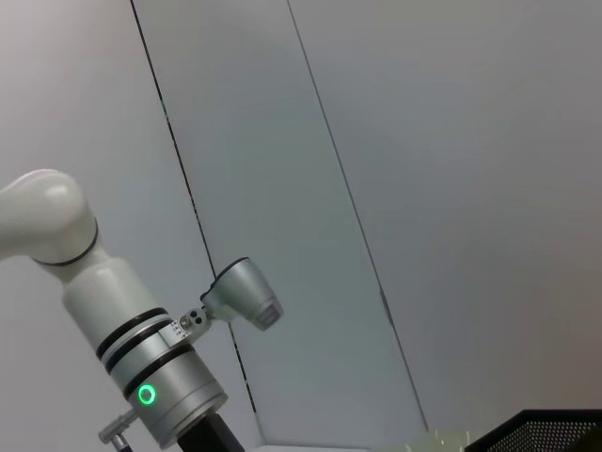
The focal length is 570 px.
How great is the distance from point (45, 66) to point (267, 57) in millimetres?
412

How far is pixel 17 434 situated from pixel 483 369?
2.154ft

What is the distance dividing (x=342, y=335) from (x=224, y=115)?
0.42 metres

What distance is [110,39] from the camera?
3.509 ft

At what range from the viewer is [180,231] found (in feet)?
3.46

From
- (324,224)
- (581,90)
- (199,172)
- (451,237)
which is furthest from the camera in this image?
(199,172)

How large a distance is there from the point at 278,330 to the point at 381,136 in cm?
39.0

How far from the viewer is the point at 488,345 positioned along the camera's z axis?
25.04 inches

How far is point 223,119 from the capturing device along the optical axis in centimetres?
96.8

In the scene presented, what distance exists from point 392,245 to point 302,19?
1.099 feet

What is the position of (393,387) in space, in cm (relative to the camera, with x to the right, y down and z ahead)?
(11.4, 21.1, 75.6)

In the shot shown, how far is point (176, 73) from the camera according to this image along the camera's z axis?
3.480 feet

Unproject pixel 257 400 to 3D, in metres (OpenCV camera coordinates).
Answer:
(-0.089, 0.308, 1.016)

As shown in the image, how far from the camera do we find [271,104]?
86.4 centimetres

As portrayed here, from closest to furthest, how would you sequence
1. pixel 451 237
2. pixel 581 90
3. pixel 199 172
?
1. pixel 581 90
2. pixel 451 237
3. pixel 199 172

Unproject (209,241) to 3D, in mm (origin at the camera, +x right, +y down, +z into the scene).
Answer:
(-183, 27, 1064)

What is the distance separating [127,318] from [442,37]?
437 millimetres

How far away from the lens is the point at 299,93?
812 mm

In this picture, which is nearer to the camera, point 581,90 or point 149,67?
point 581,90

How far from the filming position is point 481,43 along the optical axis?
0.59m

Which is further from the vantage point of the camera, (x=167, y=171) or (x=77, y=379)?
(x=167, y=171)

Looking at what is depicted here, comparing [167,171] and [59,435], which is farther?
[167,171]

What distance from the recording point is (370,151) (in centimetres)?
72.6
